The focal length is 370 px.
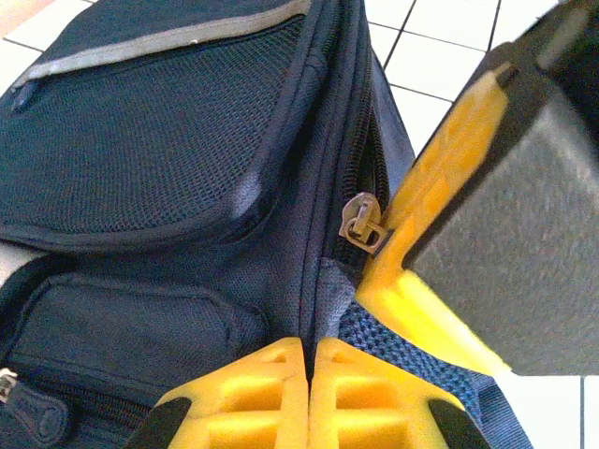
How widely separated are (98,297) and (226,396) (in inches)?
3.46

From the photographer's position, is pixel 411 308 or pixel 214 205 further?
pixel 214 205

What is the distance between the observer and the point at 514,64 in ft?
0.225

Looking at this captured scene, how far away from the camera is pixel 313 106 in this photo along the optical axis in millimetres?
119

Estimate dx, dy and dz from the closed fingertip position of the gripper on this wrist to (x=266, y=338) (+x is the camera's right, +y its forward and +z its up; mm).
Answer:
(-11, 17, 1)

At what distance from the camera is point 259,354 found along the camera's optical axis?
0.267ft

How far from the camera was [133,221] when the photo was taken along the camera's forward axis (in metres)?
0.122

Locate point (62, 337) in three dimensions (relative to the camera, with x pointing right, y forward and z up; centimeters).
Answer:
(-8.7, 13.6, -4.1)

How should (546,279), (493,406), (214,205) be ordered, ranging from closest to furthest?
1. (546,279)
2. (214,205)
3. (493,406)

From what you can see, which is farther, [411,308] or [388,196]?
[388,196]

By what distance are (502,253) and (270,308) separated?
69 millimetres

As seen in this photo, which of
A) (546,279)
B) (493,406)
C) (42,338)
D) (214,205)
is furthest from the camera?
(493,406)

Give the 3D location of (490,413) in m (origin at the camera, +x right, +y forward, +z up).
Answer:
(0.110, 0.209, -0.107)

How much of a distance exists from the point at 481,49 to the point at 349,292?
42.9 centimetres

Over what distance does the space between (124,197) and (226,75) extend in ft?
0.191

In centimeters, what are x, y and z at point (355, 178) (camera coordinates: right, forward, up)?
(1.7, 10.8, 1.4)

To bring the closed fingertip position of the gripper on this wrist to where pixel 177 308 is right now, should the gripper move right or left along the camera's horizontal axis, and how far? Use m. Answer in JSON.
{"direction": "left", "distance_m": 0.042}

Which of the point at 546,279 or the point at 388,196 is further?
the point at 388,196

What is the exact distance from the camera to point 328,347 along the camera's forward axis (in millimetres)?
85

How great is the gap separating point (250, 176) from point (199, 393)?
6.3 centimetres

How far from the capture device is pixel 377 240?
0.096m

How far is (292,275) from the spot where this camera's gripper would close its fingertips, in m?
0.023

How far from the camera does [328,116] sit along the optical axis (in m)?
0.115

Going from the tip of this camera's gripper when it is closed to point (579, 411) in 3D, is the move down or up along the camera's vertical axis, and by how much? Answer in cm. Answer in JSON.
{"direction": "down", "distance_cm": 7.9}

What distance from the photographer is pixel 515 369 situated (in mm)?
76

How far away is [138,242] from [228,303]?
3.5cm

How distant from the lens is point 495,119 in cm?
6.3
